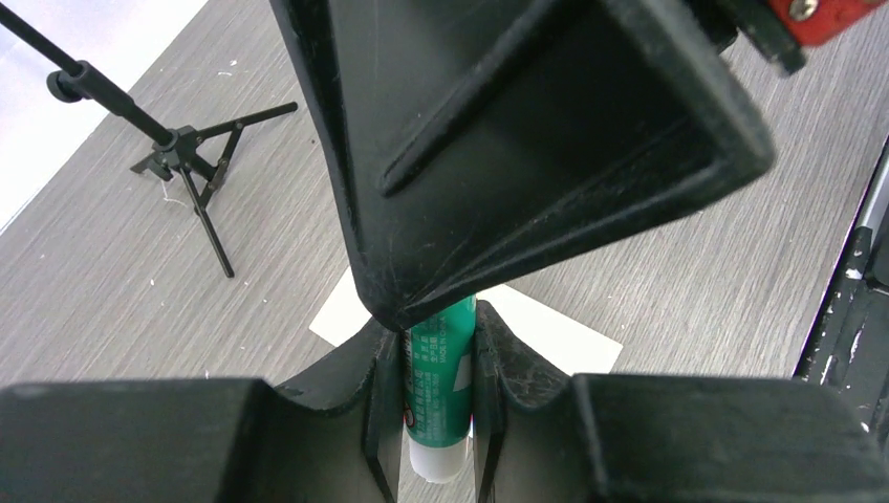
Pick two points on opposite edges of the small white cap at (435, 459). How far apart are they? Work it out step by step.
True span ≈ 1.6 cm
Edge pixels: (410, 459), (465, 461)
Apparent span = √((465 - 410)² + (461 - 459)²) = 55 px
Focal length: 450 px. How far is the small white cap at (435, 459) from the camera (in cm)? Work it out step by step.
Distance = focal length · true span / apparent span = 450 · 1.6 / 55 = 13.1 cm
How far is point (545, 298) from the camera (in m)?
0.346
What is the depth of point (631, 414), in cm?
3.3
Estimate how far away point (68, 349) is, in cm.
41.5
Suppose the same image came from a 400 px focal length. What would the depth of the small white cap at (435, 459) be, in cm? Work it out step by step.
Distance = focal length · true span / apparent span = 400 · 1.6 / 55 = 11.6 cm
